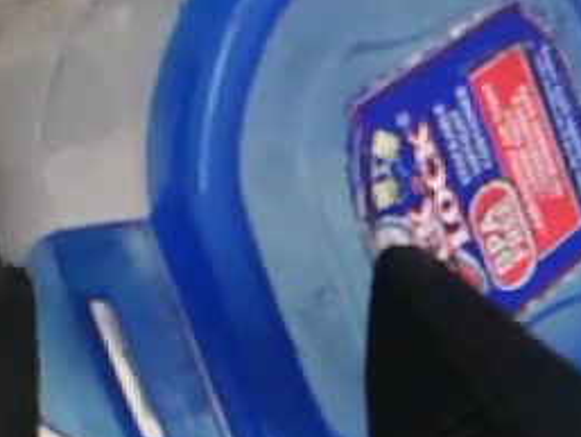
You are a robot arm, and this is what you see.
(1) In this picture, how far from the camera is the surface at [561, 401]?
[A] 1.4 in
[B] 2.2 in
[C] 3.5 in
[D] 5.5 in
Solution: [C]
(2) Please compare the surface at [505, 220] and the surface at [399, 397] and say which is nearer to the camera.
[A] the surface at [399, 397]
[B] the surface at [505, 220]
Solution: [A]
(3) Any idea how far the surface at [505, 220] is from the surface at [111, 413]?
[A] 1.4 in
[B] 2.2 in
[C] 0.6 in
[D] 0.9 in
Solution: [B]
